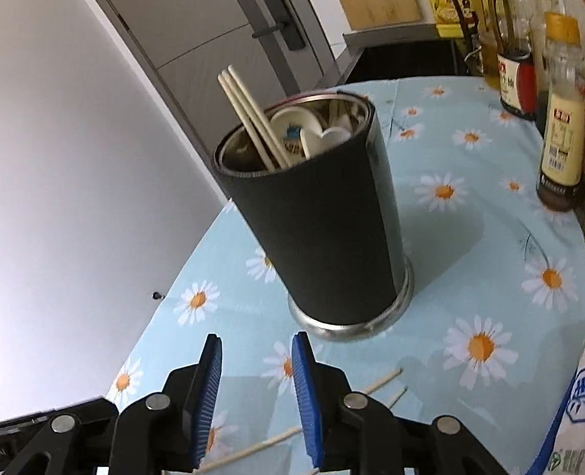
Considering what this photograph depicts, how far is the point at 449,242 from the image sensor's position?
278 mm

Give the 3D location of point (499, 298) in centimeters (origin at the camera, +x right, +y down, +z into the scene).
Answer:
(17.6, 4.6, 22.0)

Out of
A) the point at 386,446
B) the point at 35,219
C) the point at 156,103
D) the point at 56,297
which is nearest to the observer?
the point at 386,446

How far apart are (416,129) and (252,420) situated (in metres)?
0.439

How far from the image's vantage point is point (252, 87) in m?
1.290

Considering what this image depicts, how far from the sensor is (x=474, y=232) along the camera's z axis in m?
0.275

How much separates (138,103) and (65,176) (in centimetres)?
55.6

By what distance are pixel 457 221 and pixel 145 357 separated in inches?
14.50

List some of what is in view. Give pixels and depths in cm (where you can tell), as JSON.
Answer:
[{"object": "daisy-print tablecloth", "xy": [488, 213], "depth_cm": 28.2}, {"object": "dark holder cup", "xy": [319, 213], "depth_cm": 16.7}, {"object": "bottles", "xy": [565, 132]}]

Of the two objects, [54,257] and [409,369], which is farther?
[54,257]

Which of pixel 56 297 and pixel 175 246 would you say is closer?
pixel 56 297

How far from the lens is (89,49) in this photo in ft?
3.539

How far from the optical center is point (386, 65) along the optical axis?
90.2 centimetres

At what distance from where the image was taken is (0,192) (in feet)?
2.665

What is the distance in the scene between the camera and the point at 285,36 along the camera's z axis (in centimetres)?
103.7

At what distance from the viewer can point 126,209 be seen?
1.364 meters

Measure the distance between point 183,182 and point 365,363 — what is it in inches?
65.12

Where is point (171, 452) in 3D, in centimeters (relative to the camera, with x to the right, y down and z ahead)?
(-2.8, 5.2, 5.9)
